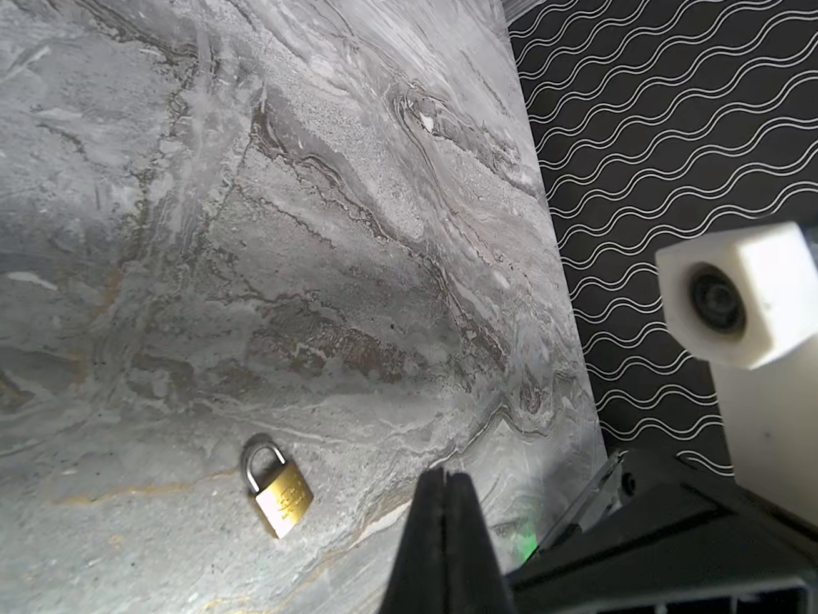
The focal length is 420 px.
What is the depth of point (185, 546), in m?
0.181
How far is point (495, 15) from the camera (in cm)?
67.8
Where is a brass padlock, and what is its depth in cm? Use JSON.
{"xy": [282, 499], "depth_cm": 20.9}
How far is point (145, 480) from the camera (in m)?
0.176
